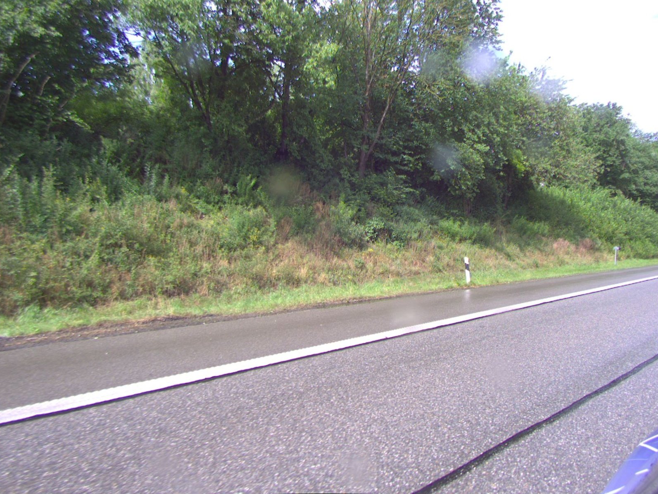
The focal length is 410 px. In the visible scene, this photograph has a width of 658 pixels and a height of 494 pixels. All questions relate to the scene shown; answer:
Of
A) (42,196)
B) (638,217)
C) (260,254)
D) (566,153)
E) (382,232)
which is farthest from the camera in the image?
(638,217)

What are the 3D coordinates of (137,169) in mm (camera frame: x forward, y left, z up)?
(14560, 6865, 2660)

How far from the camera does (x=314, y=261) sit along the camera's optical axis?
14.3m

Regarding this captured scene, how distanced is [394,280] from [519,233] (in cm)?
1493

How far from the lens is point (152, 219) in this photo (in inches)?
458

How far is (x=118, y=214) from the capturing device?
1079cm

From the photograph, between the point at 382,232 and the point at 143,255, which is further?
the point at 382,232

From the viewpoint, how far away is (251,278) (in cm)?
1212

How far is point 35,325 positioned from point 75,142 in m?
7.93

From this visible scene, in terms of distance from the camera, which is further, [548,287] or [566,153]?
[566,153]

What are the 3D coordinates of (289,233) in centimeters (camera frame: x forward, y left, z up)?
(1541, 151, 50)

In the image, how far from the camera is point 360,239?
16.5 metres

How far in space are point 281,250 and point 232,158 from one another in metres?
5.07

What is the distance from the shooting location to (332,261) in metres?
15.2

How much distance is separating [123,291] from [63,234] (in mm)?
2036

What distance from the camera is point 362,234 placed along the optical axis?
16746 mm

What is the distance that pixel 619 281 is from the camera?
1592 centimetres

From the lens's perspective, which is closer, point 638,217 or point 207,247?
point 207,247

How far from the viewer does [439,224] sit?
22355 mm

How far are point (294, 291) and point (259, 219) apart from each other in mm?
3123

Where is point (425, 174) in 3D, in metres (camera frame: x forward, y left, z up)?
(24.84, -5.85, 4.26)

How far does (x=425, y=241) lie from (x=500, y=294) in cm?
729

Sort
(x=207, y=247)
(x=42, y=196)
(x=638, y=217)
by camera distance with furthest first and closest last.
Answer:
(x=638, y=217)
(x=207, y=247)
(x=42, y=196)
